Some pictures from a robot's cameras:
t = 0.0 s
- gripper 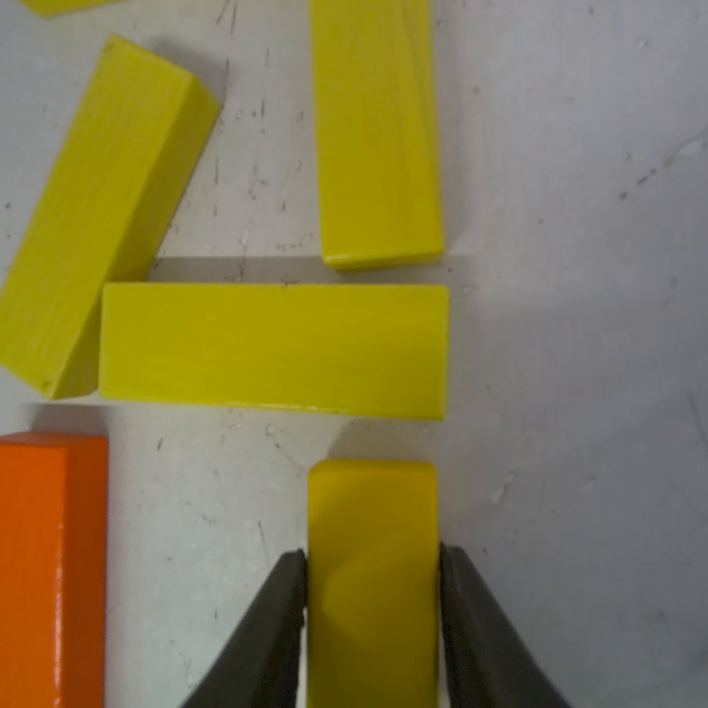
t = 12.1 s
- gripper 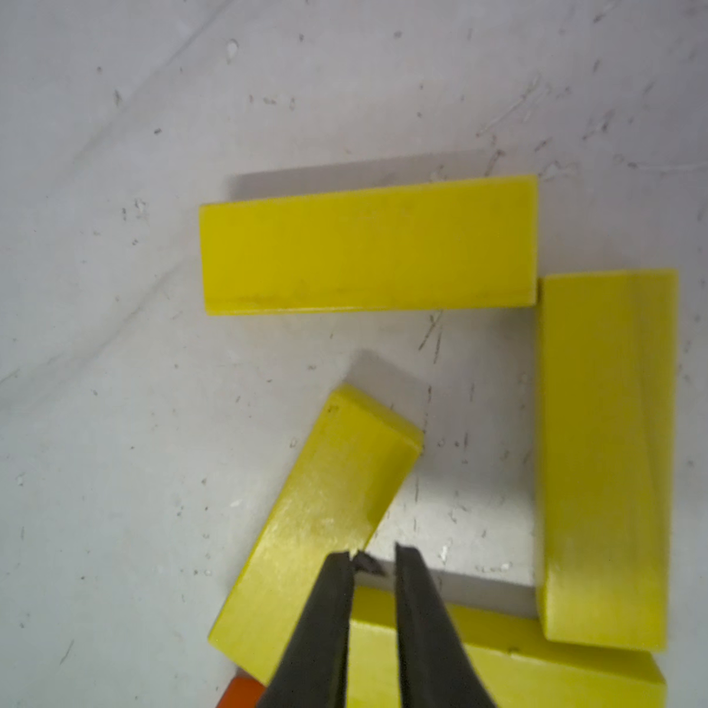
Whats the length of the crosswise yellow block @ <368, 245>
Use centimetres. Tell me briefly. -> Roughly 8.9 centimeters at its longest.
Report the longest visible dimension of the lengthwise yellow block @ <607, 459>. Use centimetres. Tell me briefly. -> Around 8.8 centimeters, longest side.
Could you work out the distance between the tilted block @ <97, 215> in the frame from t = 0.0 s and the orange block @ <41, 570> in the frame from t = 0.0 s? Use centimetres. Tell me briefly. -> About 9.0 centimeters apart.
